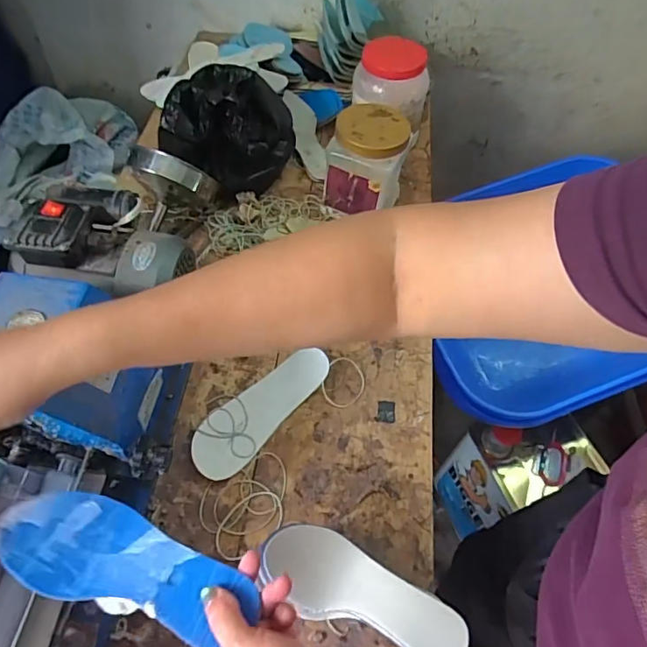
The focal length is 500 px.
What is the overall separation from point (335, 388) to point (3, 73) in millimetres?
1252

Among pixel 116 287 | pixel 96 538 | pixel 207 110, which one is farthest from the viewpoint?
pixel 207 110

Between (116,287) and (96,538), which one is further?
(116,287)

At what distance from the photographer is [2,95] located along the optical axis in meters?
1.288

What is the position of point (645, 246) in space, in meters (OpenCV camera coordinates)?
(0.145, -0.035, 0.229)

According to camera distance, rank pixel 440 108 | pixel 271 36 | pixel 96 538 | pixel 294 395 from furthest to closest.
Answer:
pixel 440 108 > pixel 271 36 > pixel 294 395 > pixel 96 538

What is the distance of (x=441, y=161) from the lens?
4.934 ft

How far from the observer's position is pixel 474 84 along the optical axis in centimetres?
132.8

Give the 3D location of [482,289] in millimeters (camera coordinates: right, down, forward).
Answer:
(90, -20, 285)

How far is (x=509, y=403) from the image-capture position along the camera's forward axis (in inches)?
36.30

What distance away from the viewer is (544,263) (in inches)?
10.19

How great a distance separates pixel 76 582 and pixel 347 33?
40.80 inches

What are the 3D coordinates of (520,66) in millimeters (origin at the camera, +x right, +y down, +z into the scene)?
(502, -659, 1281)

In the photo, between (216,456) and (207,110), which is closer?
(216,456)

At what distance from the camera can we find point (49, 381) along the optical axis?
0.993 ft

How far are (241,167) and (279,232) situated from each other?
150mm

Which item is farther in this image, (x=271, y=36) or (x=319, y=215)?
(x=271, y=36)

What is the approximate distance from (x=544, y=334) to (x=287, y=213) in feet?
2.177

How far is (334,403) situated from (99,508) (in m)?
0.351

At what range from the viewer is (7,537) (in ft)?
1.360

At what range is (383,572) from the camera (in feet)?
1.721

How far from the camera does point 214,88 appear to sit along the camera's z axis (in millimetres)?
906

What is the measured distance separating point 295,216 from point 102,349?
0.624m
